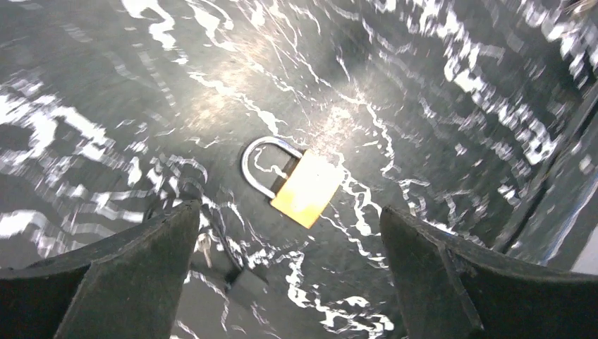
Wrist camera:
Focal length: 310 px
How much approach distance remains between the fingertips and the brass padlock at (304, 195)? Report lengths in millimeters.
Approximately 98 millimeters.
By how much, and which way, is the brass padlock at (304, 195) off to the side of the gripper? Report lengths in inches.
Roughly 0.5 inches to the right for the brass padlock at (304, 195).
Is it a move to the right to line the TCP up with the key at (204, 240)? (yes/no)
No.
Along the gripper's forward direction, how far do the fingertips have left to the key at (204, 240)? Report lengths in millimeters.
59 millimeters from the fingertips.
